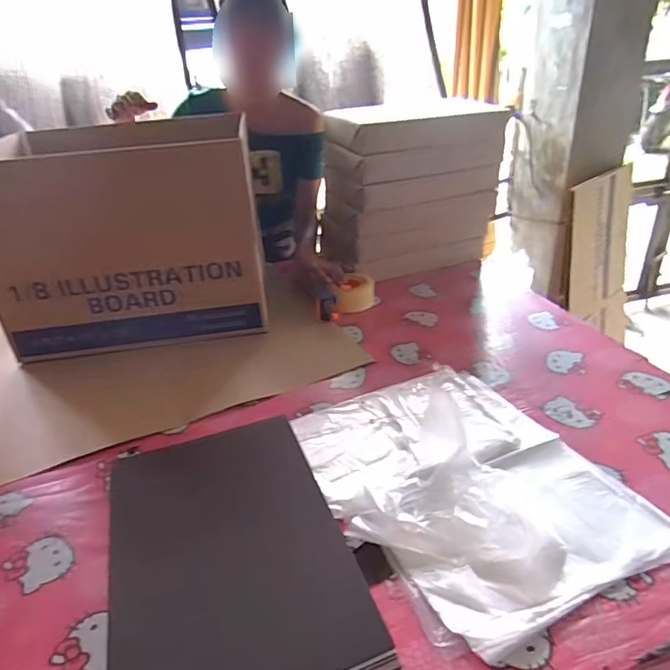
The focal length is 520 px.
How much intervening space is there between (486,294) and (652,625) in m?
2.215

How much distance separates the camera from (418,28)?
2.230 m

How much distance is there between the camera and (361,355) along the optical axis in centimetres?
103.6

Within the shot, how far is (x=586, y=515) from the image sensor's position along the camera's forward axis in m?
0.661

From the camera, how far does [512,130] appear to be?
228.3cm

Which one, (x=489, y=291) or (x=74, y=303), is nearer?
(x=74, y=303)

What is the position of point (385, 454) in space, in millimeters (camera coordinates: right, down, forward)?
(74, 176, 763)

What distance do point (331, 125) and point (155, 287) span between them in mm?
600

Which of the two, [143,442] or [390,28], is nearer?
[143,442]

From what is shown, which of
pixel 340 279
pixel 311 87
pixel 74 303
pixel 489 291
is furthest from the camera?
pixel 489 291

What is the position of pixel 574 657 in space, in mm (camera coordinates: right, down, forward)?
(239, 321, 513)

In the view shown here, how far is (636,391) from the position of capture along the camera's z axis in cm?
88.1

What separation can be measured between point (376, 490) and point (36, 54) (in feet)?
6.234

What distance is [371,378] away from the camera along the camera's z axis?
95.1cm

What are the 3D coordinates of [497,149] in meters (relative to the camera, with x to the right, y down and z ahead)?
(0.423, -0.482, 1.340)

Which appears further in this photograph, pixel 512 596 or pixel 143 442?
pixel 143 442

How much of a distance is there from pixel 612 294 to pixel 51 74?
2.320 m

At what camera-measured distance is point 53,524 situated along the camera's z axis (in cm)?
70.7

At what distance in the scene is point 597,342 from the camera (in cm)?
99.5

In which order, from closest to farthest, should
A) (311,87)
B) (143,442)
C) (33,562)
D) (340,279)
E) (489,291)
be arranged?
(33,562) < (143,442) < (340,279) < (311,87) < (489,291)

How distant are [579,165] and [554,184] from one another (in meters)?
0.249

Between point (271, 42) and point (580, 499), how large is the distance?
121.6 cm

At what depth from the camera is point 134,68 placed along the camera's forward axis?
6.015 ft
